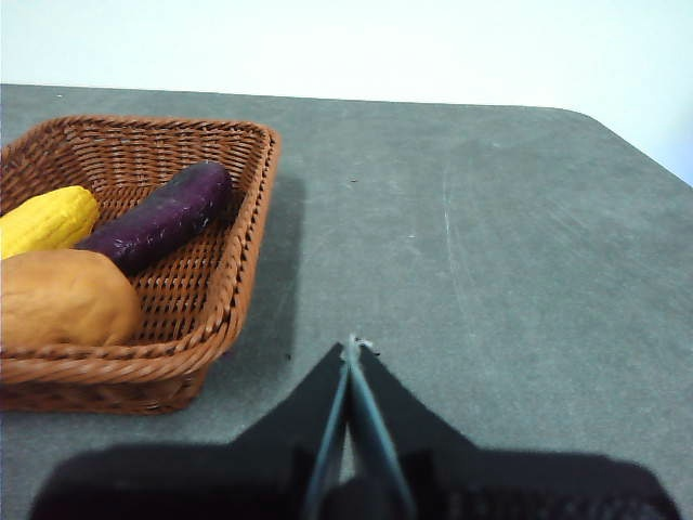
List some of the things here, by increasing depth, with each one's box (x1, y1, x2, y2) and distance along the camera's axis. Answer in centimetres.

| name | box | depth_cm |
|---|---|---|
| yellow corn | [0, 185, 99, 259] | 30.6 |
| brown wicker basket | [0, 115, 280, 414] | 31.2 |
| purple eggplant | [75, 161, 232, 275] | 32.9 |

